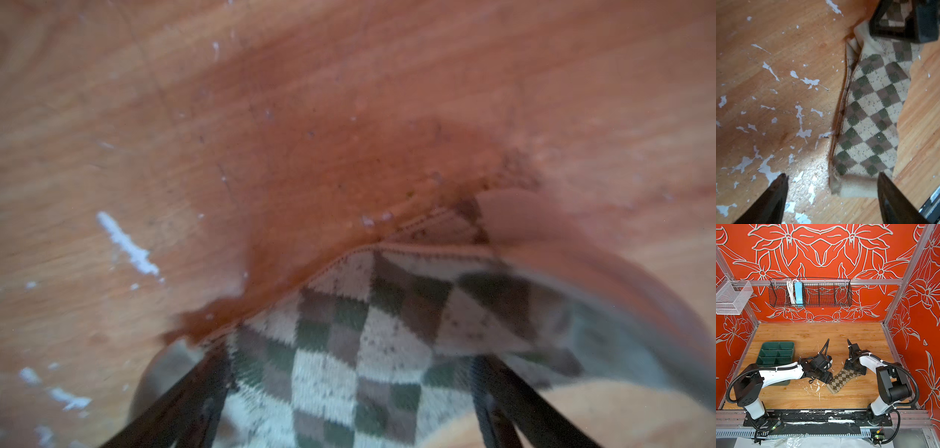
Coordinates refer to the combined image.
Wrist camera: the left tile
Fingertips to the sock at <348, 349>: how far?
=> Approx. 0.005 metres.
